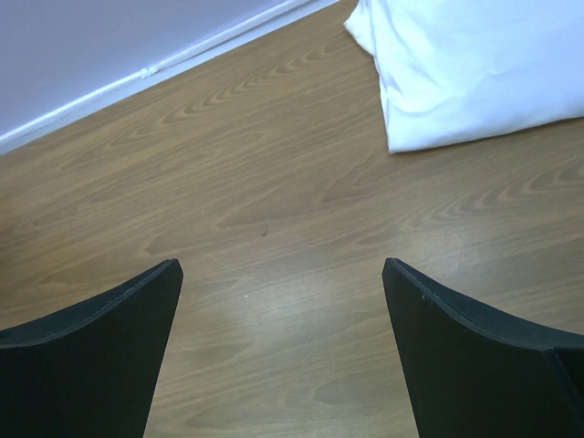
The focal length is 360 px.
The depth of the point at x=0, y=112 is 55 centimetres.
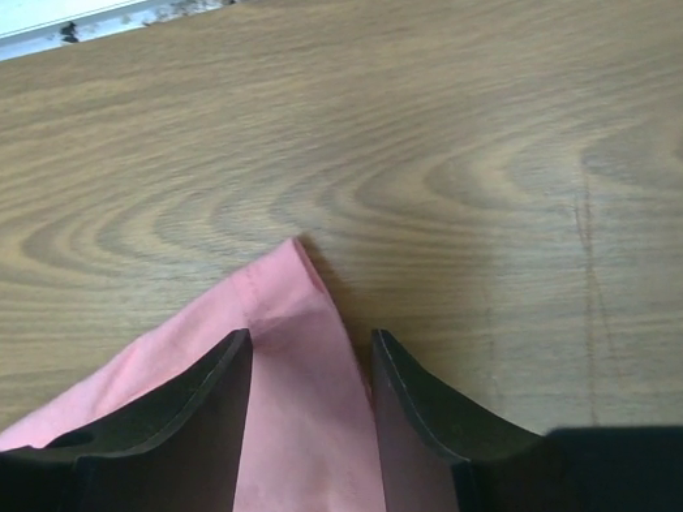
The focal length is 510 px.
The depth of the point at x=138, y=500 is 6 centimetres.
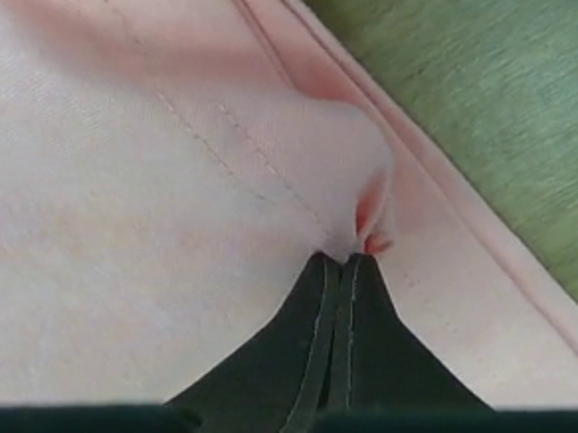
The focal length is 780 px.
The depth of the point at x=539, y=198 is 16 centimetres.
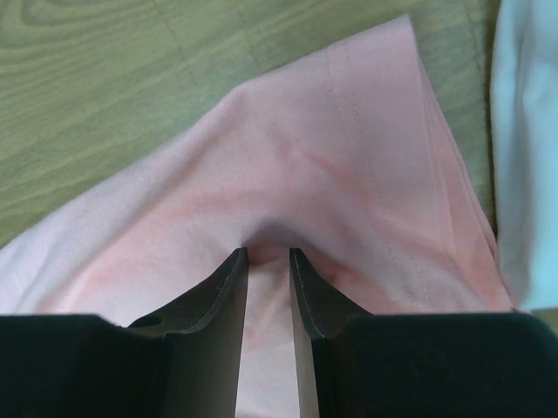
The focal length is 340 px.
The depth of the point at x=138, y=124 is 14 centimetres.
